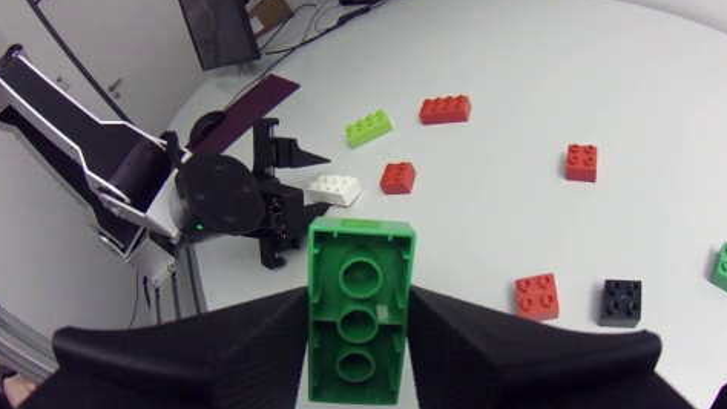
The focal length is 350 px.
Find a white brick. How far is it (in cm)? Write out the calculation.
Pixel: (335, 187)
Edge pixels: (302, 187), (359, 192)
Span in pixels = √((359 - 302)² + (192 - 187)²) = 57 px
Real span ≈ 7.2 cm
Depth = focal length × real span / span in pixels = 350 × 7.2 / 57 = 44.2 cm
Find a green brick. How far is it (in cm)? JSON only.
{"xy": [362, 313], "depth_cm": 11.1}
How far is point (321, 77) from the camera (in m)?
0.738
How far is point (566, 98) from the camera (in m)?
0.363
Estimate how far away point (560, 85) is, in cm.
38.3
